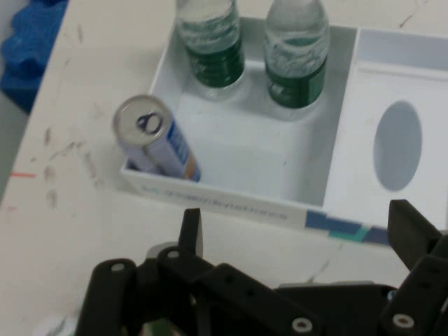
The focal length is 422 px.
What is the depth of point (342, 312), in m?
0.11
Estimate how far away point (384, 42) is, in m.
0.43
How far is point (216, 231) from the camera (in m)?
0.45
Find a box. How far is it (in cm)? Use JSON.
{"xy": [319, 175], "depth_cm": 45.5}
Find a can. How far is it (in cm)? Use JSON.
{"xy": [154, 144], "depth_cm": 35.2}
